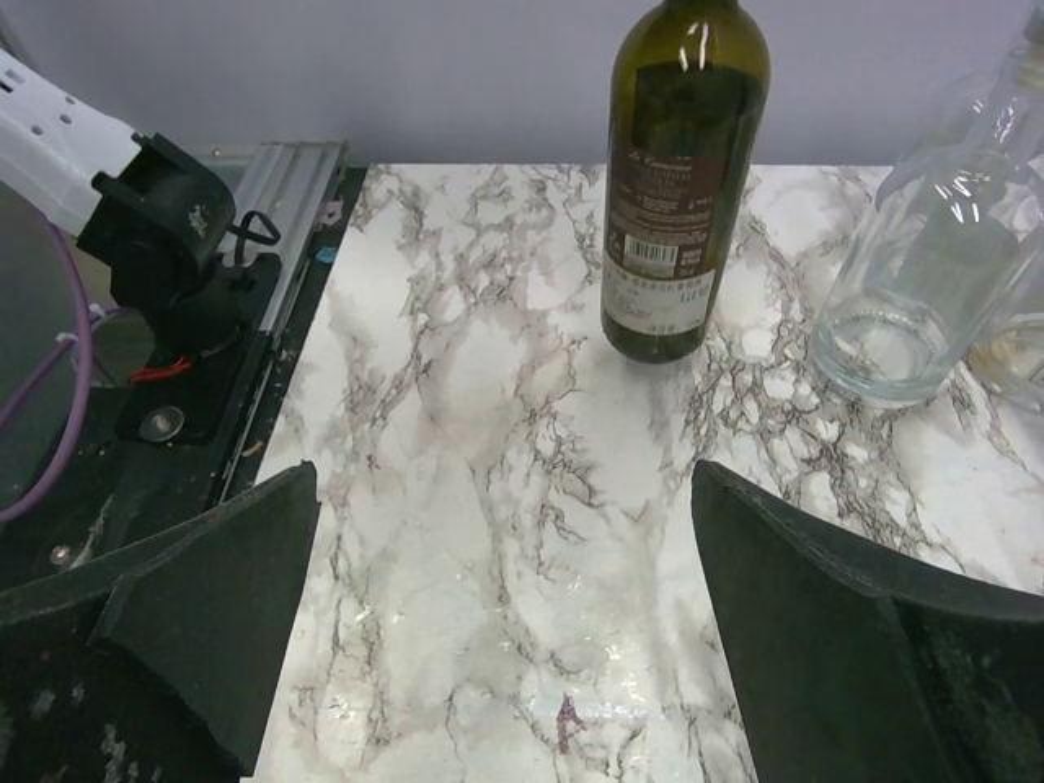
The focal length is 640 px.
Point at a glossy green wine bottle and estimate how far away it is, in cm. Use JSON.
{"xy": [690, 74], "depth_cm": 28.0}
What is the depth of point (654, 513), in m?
0.40
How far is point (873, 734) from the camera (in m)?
0.07
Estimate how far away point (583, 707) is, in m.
0.33
